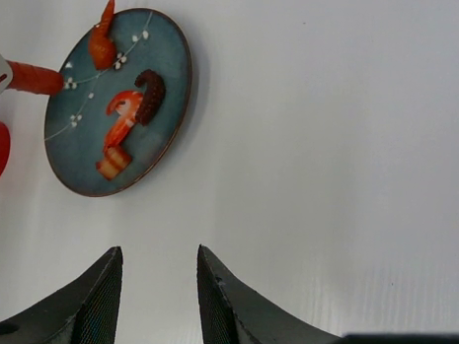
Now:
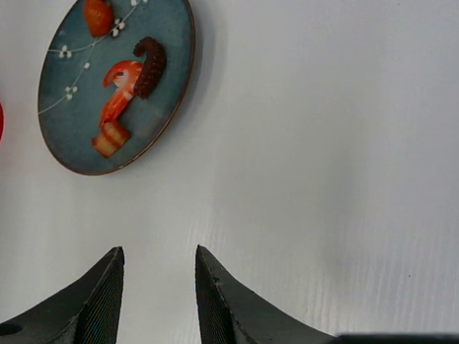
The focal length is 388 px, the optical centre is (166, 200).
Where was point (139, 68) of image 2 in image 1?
[140, 98]
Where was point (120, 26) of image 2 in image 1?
[122, 59]
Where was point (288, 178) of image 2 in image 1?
[279, 197]
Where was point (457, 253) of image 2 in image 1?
[433, 262]
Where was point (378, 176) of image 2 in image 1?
[360, 194]
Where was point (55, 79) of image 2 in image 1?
[61, 108]
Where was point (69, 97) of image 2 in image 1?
[74, 124]
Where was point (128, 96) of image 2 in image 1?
[130, 123]
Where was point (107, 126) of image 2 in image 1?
[110, 151]
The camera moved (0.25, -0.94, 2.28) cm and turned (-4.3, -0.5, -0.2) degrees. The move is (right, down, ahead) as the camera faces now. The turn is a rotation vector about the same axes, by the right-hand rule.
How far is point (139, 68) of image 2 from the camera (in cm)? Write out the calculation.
Match in image 1: (140, 98)
Lens distortion: small
Without the rotation = (140, 98) rotated by (4.3, 0.5, 0.2) degrees = (143, 66)
Parallax in x = 143 - 139 = 4 px, too small to triangulate
Depth by eye ≈ 37.3 cm
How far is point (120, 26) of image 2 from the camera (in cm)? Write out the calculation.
Match in image 1: (122, 59)
Lens distortion: small
Without the rotation = (122, 59) rotated by (4.3, 0.5, 0.2) degrees = (125, 25)
Parallax in x = 125 - 120 = 5 px, too small to triangulate
Depth by eye ≈ 40.3 cm
